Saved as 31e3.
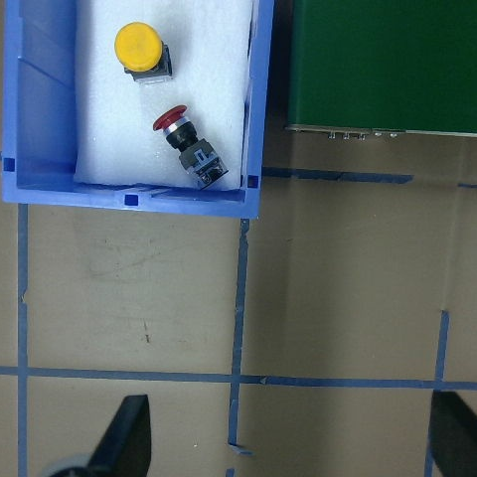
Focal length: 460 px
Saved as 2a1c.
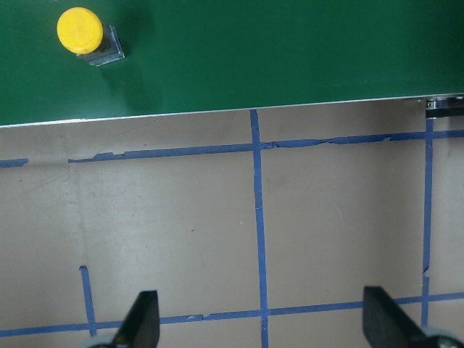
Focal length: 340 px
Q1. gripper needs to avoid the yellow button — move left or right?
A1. right

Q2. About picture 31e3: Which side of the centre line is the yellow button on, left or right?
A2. left

